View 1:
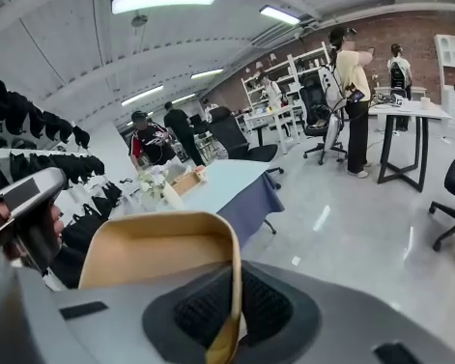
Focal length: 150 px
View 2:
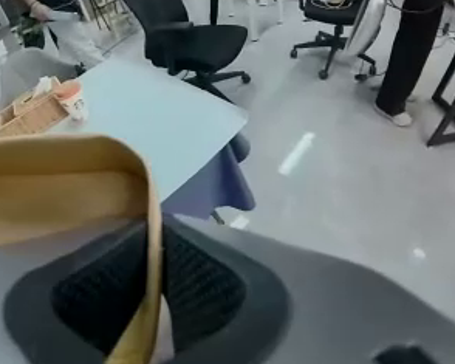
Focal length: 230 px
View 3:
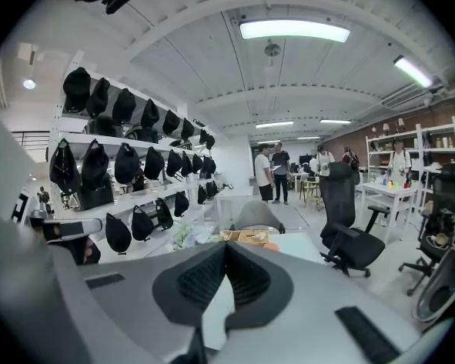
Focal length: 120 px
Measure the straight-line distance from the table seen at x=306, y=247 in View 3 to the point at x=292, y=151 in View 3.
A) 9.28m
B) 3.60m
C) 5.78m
C
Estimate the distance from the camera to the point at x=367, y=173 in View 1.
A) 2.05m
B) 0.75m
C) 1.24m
C
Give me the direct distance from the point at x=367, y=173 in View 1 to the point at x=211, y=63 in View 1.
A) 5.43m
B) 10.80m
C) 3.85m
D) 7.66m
A
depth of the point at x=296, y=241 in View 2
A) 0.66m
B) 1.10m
B
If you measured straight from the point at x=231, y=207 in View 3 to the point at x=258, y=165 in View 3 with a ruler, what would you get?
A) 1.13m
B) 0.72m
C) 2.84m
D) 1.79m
A
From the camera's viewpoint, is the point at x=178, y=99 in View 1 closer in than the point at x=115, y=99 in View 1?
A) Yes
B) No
B
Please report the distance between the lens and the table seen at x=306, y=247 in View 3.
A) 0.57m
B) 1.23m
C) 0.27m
A
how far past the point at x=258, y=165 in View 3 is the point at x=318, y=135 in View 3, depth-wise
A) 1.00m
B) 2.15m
B
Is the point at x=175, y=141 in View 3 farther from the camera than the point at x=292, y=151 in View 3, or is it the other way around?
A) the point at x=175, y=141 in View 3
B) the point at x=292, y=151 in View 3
B
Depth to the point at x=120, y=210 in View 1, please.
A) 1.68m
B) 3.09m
A
